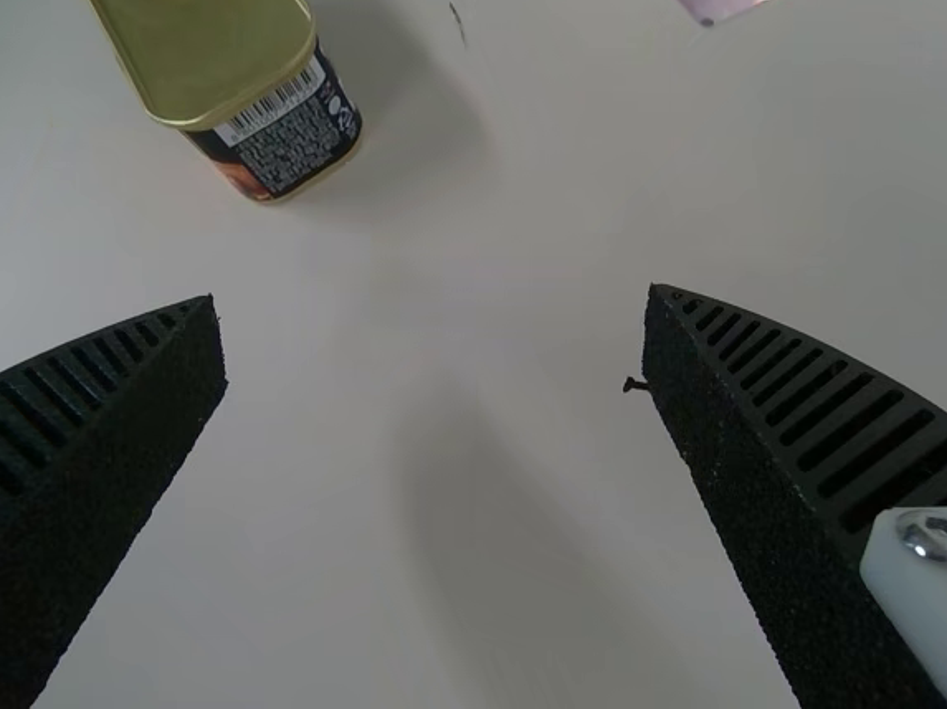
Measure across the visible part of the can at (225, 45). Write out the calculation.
Actual span ≈ 5.7 cm
Endpoints: (137, 95), (305, 1)
Apparent span = √((305 - 137)² + (95 - 1)²) = 193 px
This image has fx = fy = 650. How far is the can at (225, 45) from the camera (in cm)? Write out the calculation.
Distance from the camera = focal length × actual span / apparent span = 650 × 5.7 / 193 = 19.2 cm
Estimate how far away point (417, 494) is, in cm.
18.2
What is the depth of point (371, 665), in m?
0.168
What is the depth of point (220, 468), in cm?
19.6
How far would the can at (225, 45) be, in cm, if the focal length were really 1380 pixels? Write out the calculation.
Distance from the camera = focal length × actual span / apparent span = 1380 × 5.7 / 193 = 40.8 cm
